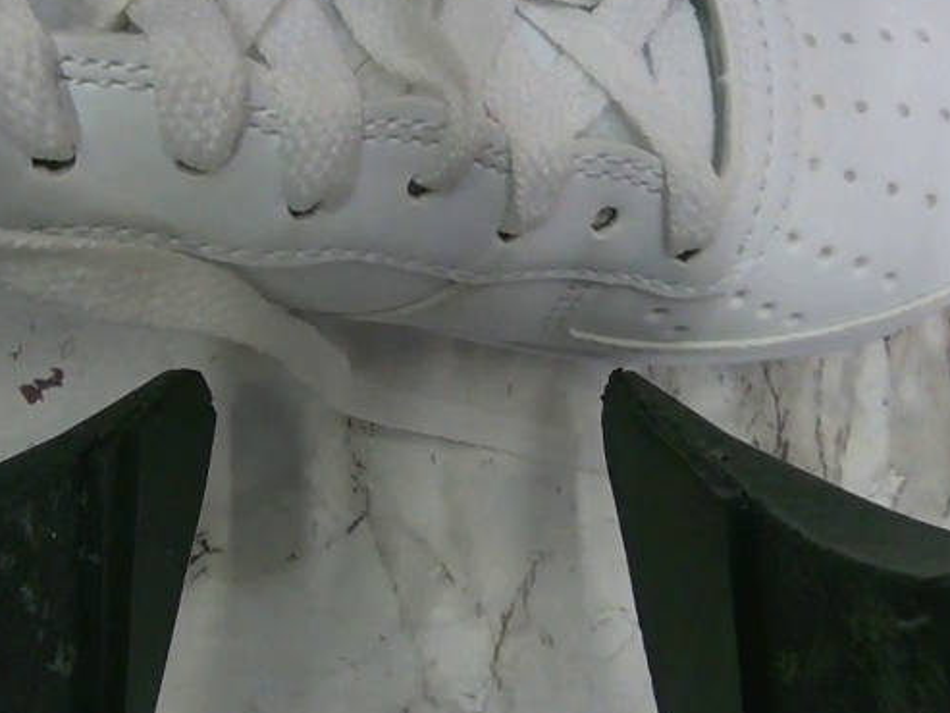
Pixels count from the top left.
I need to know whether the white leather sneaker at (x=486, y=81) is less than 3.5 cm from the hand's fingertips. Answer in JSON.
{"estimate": false}
